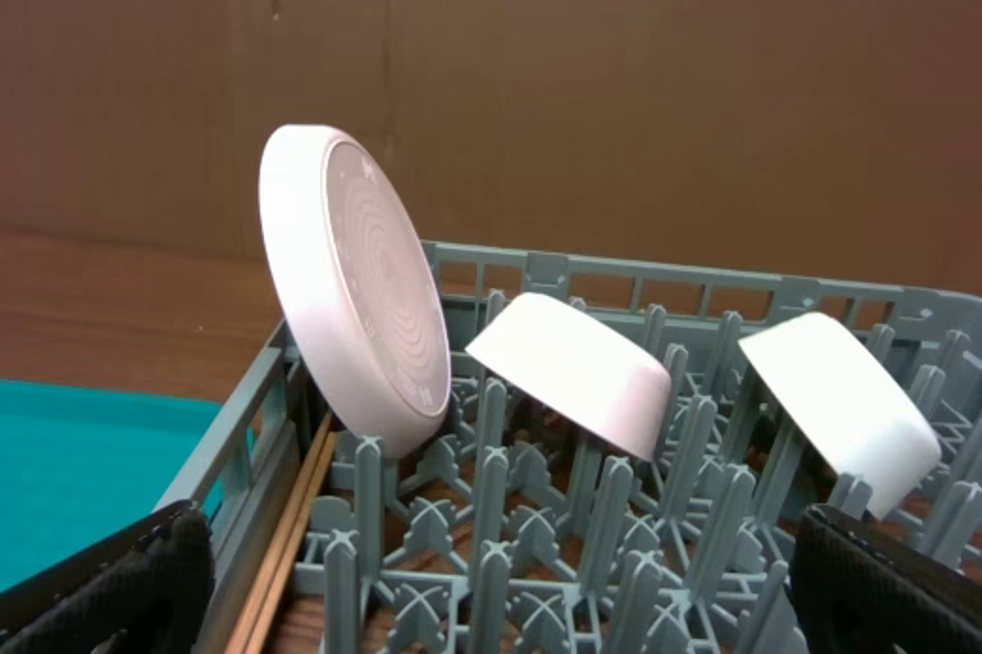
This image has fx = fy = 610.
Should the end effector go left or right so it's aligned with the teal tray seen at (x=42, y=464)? For the teal tray, it's left.
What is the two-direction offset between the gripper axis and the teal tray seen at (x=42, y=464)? Shift 25.8 centimeters left and 14.8 centimeters down.
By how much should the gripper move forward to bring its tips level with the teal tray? 20.1 centimeters forward.
